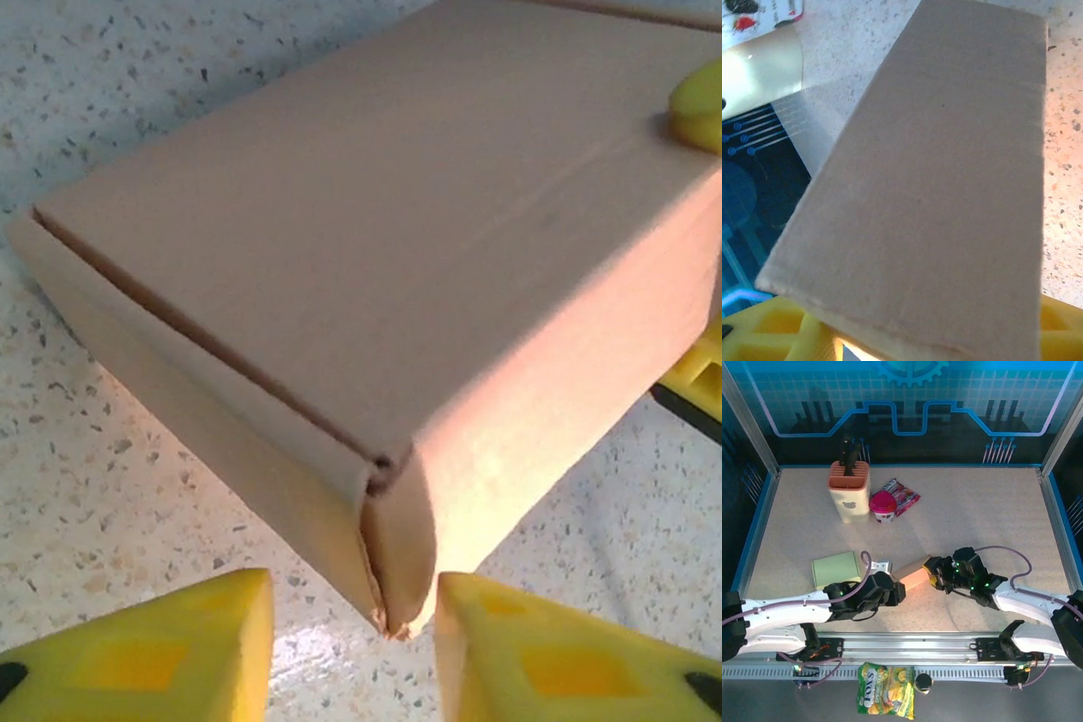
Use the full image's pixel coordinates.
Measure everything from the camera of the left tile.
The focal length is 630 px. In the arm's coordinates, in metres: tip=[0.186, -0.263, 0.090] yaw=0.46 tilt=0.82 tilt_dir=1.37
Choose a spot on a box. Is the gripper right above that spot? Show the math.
Box: pixel (424, 265)
Where the gripper would land: (353, 605)
Offset right in the picture ≈ 0.009 m
Offset up in the picture ≈ 0.052 m
Picture right, in the arm's axes = (cos(yaw), sin(yaw)) = (cos(0.46), sin(0.46)) = (0.896, 0.444)
Picture up, in the arm's axes = (-sin(yaw), cos(yaw)) = (-0.444, 0.896)
Move = offset right × picture right + offset up × picture up = 0.009 × (0.896, 0.444) + 0.052 × (-0.444, 0.896) = (-0.015, 0.051) m
Target = tip + move = (0.186, -0.263) + (-0.015, 0.051) = (0.171, -0.212) m
Length of the move = √((-0.015)² + 0.051²) = 0.053 m
Lined up (within 0.02 m)? 0.053 ≥ 0.02, so no
